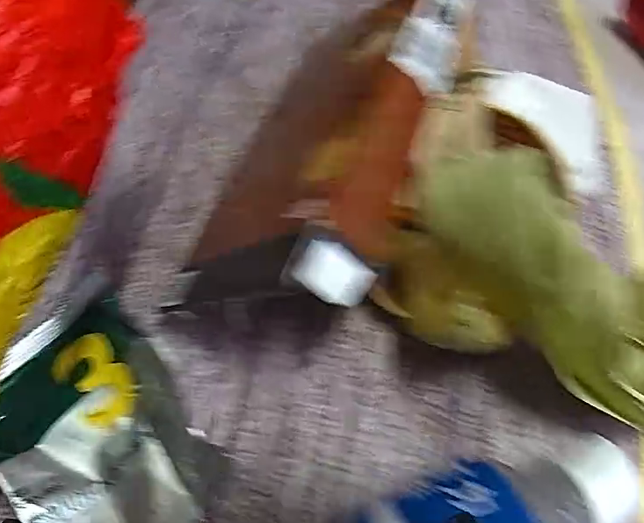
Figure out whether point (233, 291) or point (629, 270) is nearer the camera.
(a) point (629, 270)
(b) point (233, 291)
b
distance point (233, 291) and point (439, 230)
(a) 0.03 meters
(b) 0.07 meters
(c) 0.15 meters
b
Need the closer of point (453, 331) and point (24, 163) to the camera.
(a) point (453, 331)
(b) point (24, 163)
b
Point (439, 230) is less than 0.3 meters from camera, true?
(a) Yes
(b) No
a
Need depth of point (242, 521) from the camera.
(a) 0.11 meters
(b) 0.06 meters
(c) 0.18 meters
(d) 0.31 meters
c
